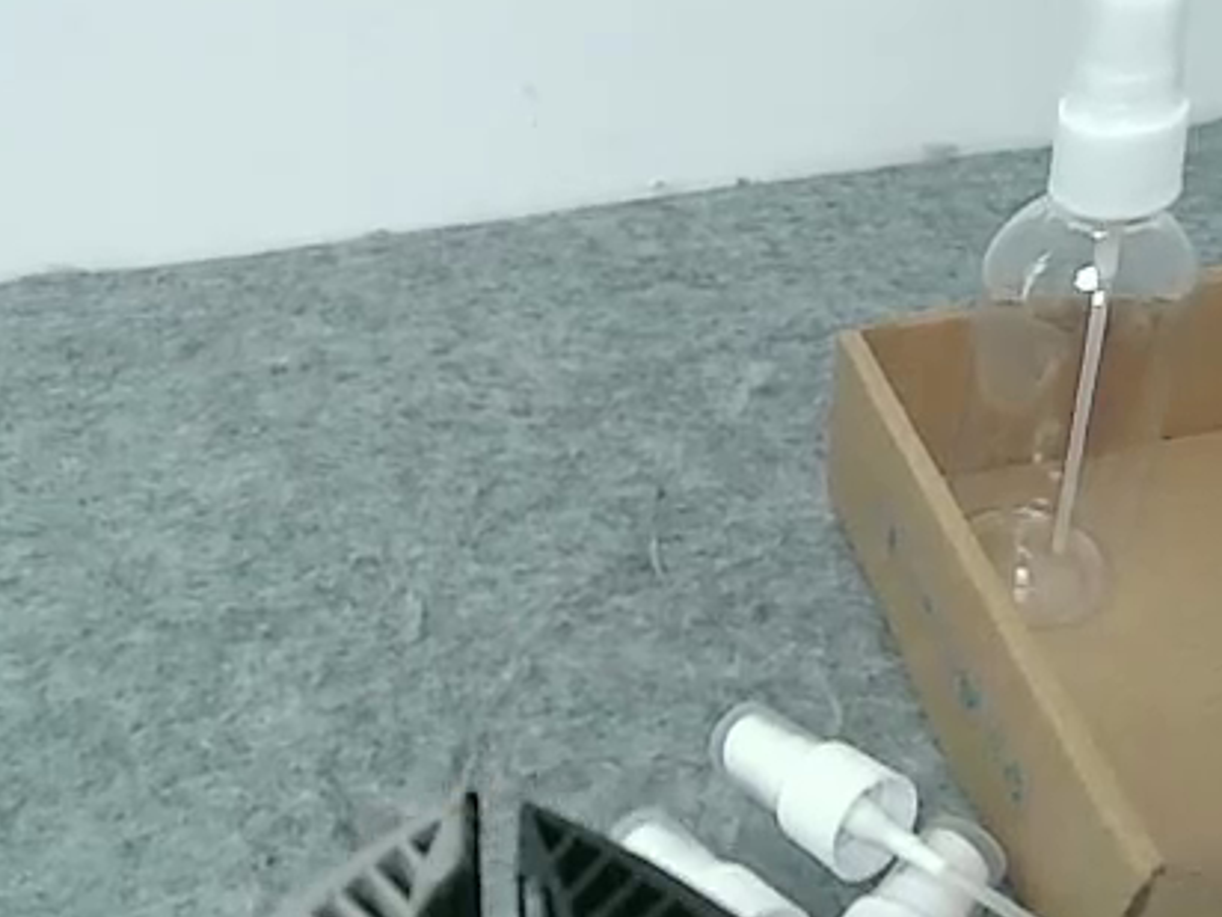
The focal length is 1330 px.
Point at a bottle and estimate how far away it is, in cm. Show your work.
Position in the image: (1090, 274)
Endpoints: (982, 266), (1179, 310)
Size in pixels = √((1179 − 982)² + (310 − 266)²) = 202 px
True size ≈ 4.0 cm
Distance from the camera = focal length × true size ÷ size in pixels = 1330 × 4.0 ÷ 202 = 26.3 cm
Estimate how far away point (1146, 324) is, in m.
0.27
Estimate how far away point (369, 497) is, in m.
0.35
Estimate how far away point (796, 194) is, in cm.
43.8
